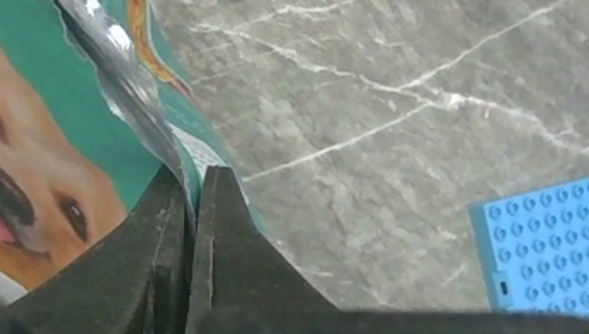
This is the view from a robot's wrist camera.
line length the surface at (457, 79) to the surface at (315, 53) (millimeters): 122
the surface at (383, 198) depth estimate (millimeters): 558
the surface at (162, 297) distance from lens (millimeters): 82
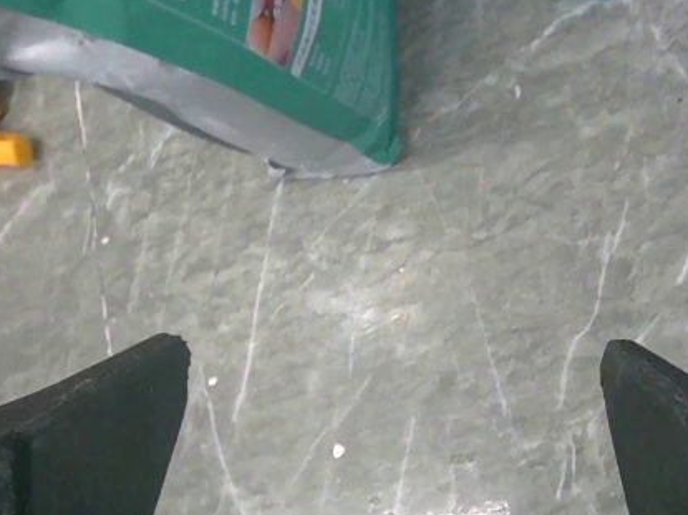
line length the surface at (423, 231) to the surface at (145, 179) (millimeters): 225
the surface at (325, 320) depth estimate (millimeters): 497
the surface at (145, 179) distance from lens (millimeters): 563
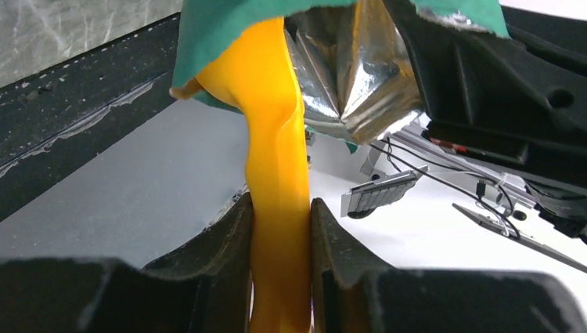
line length the surface at (278, 167) to the surface at (240, 262) (millimeters): 40
the surface at (151, 117) depth estimate (millimeters): 449
the surface at (500, 175) distance from lens (millimeters): 718
